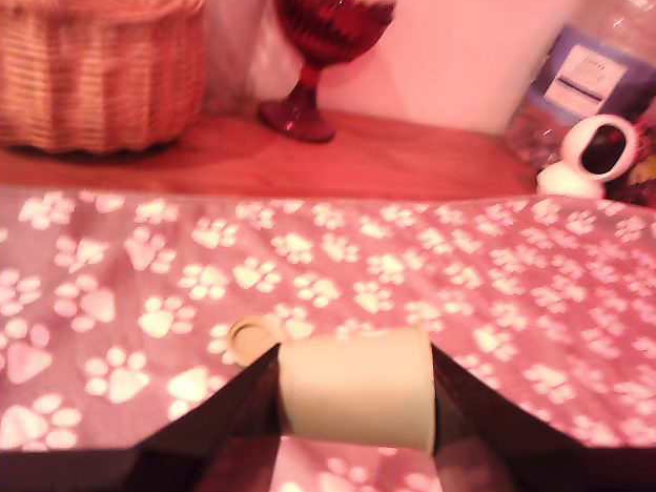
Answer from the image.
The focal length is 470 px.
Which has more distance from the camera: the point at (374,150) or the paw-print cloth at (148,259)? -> point at (374,150)
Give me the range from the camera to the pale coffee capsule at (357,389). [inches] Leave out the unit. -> 4.3
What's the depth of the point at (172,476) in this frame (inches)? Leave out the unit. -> 2.4
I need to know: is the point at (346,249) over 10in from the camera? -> Yes.
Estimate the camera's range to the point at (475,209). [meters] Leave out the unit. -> 0.517
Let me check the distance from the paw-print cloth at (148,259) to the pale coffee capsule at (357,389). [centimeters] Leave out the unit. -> 23.6
